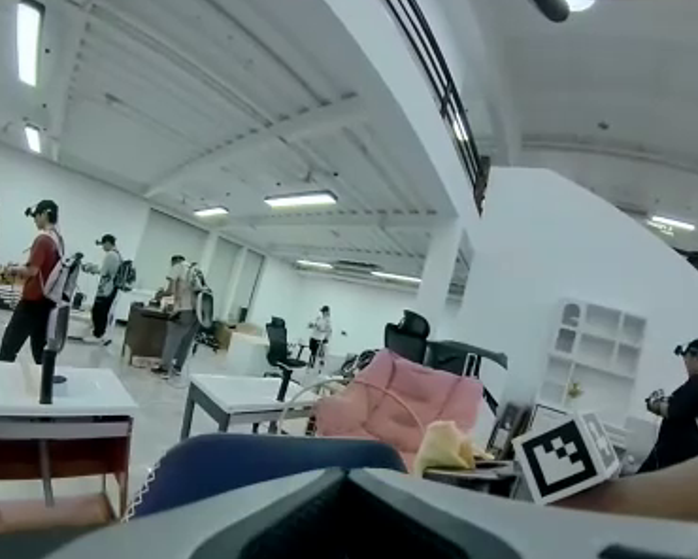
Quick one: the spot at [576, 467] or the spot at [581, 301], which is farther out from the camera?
The spot at [581, 301] is further.

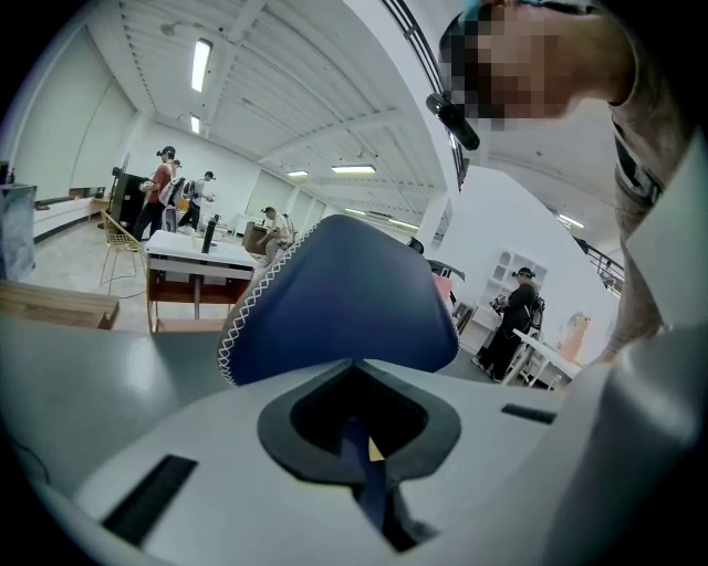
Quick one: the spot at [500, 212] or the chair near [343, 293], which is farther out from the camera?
The spot at [500, 212] is further.

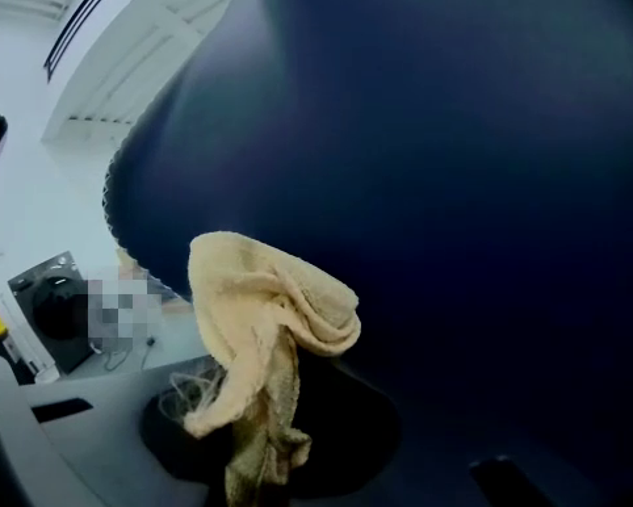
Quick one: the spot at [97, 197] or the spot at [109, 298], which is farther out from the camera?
The spot at [97, 197] is further.

